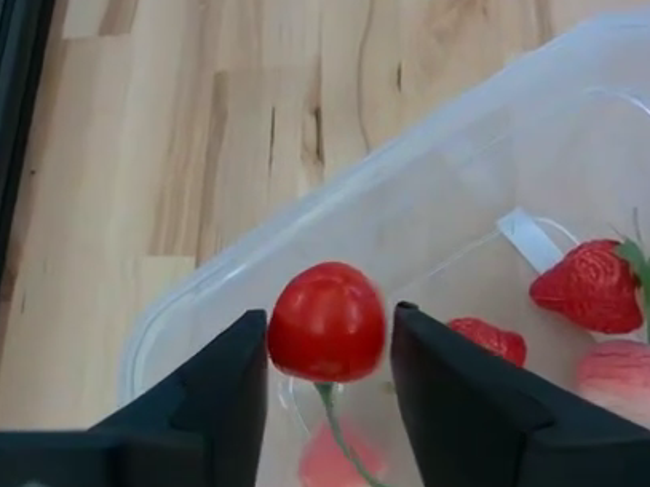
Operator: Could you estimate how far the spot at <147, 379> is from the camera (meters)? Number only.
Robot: 0.12
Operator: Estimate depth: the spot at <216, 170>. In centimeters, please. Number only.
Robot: 23
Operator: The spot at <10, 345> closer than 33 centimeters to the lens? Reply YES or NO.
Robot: YES.
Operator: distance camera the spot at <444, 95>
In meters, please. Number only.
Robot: 0.23
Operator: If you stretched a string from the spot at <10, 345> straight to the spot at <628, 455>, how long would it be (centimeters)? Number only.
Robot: 24
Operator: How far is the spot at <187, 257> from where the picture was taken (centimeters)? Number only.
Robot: 22
